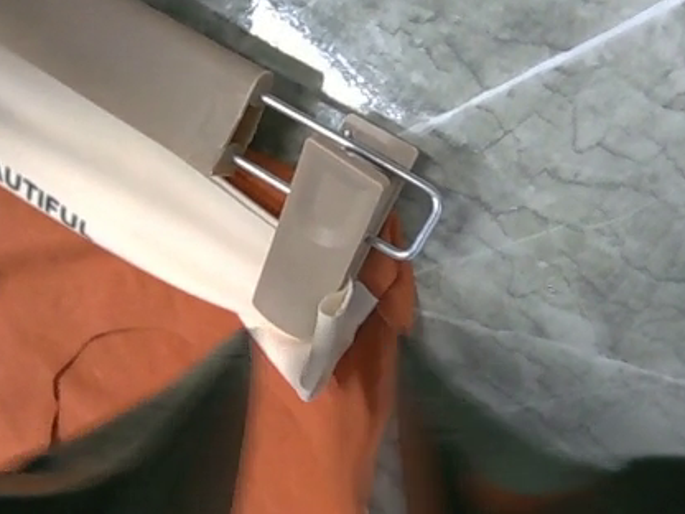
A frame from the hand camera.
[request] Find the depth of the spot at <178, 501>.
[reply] 83 millimetres from the camera.
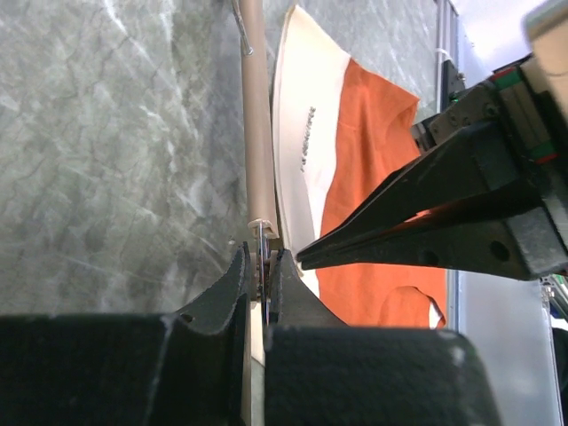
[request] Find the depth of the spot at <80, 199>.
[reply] 162 millimetres from the camera.
